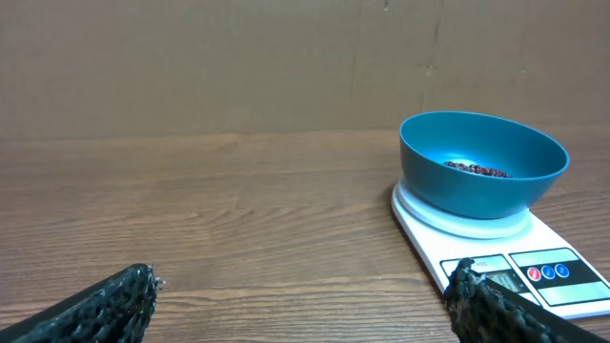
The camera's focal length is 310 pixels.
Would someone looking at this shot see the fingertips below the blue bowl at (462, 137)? Yes.
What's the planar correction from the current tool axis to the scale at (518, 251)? Right: 208 mm / down: 129 mm.
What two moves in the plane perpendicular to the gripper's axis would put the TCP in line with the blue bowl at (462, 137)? Right: 210 mm / down: 68 mm.
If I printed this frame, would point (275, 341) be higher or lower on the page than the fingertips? Lower.
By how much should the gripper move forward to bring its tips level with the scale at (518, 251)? 165 mm.
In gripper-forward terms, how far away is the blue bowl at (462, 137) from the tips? 322 mm.
